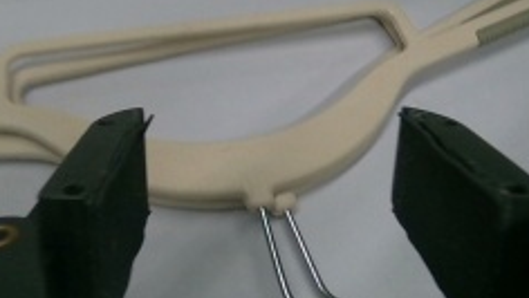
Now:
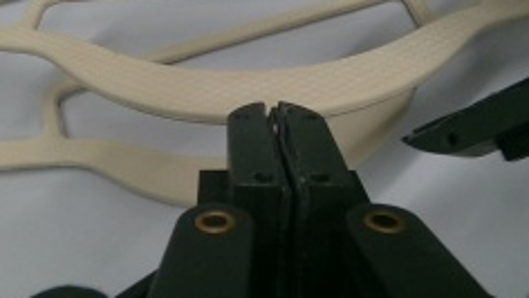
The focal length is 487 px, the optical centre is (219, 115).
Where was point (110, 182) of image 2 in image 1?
hidden
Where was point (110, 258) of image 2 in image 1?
hidden
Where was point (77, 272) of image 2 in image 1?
hidden
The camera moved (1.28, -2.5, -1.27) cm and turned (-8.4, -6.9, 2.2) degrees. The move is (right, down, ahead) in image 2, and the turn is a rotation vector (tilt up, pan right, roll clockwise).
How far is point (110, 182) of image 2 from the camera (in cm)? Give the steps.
Match in image 1: hidden, so can't triangulate
Estimated depth ~ 16.9 cm
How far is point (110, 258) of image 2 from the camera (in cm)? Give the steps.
Match in image 1: hidden, so can't triangulate
Estimated depth ~ 15.8 cm
